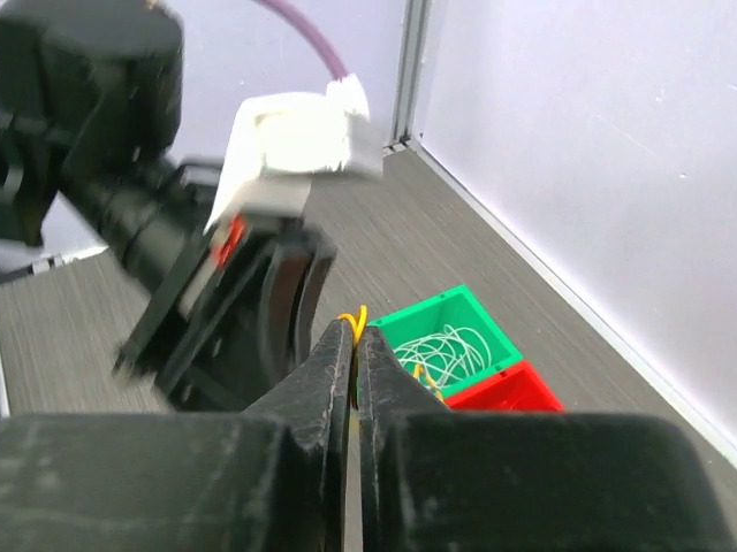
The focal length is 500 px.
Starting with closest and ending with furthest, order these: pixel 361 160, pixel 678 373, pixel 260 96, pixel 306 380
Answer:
pixel 306 380, pixel 361 160, pixel 678 373, pixel 260 96

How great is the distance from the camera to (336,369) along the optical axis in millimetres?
103

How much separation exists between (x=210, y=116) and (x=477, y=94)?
41.7 centimetres

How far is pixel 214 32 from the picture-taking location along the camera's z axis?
2.244 feet

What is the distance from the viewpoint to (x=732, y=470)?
0.58 meters

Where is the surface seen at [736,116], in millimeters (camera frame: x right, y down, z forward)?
(359, -156, 484)

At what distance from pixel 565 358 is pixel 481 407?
16.7cm

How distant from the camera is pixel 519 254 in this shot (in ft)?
2.56

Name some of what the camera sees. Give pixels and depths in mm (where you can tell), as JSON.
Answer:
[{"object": "green bin", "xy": [487, 326], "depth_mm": 594}, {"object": "yellow cable", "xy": [358, 317]}]

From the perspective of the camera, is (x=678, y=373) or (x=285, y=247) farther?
(x=678, y=373)

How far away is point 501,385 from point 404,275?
239 millimetres

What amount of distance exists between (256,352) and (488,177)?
689mm

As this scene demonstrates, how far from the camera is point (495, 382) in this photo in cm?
54.5

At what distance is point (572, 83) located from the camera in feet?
2.06

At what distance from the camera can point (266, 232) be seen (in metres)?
0.20

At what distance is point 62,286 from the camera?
68.8cm

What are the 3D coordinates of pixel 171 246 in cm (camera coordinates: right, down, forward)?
(-8.8, -1.3, 22.2)

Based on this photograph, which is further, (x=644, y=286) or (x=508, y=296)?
(x=508, y=296)
